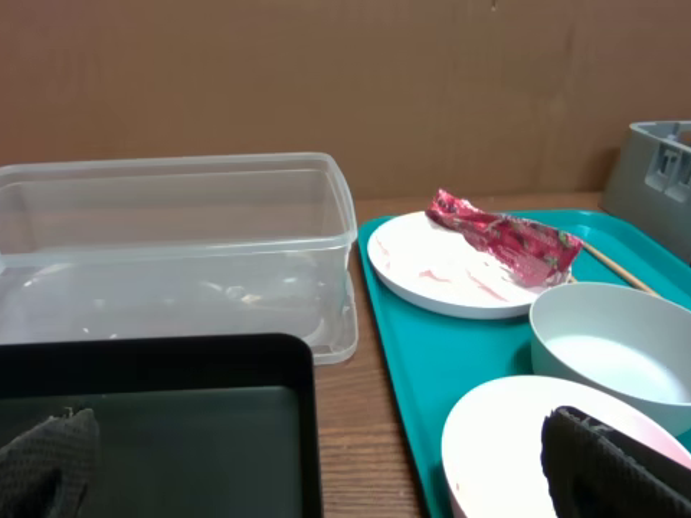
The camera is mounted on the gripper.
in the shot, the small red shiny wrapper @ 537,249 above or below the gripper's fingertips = above
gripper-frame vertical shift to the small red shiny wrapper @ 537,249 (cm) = 9.8 down
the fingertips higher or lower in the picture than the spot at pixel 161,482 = higher
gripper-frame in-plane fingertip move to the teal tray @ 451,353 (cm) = 9.8 right, then 14.8 down
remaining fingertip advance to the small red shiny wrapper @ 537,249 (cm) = 29.8
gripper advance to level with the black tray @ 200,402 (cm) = 17.2
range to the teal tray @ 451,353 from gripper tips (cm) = 28.2
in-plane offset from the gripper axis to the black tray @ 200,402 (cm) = 8.3 left, then 15.4 down
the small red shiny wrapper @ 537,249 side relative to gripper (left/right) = right
